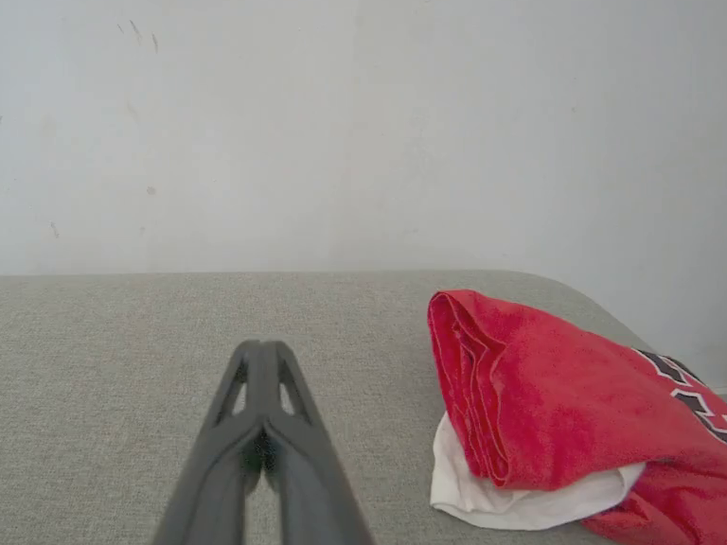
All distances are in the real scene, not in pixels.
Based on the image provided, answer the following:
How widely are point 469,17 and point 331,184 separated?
21.3 centimetres

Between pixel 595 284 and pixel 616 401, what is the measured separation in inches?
18.50

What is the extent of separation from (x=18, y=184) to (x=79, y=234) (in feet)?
0.285

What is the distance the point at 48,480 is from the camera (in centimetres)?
20.0

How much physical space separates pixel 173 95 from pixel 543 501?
1.559 ft

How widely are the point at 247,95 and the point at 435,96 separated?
0.659 ft

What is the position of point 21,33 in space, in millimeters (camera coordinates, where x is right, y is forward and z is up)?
(-339, 412, 243)

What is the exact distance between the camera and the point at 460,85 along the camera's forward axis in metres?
0.531

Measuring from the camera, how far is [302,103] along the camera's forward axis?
19.91 inches

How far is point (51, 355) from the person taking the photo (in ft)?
0.919

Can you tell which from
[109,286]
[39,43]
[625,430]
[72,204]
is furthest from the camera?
[72,204]

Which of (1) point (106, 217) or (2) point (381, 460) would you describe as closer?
(2) point (381, 460)

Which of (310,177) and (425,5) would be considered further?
(310,177)

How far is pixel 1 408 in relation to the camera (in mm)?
232

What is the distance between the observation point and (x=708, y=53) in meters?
0.564

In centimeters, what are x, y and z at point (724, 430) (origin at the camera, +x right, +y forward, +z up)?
(20.9, 30.9, -9.3)

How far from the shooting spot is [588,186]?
61.8 cm

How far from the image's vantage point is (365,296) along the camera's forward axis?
0.416 meters

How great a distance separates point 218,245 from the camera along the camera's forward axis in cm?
56.4

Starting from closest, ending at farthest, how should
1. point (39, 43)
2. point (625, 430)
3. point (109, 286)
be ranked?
point (625, 430), point (109, 286), point (39, 43)

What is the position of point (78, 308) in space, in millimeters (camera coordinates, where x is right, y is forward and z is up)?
(-229, 339, -29)

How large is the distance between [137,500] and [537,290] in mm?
404
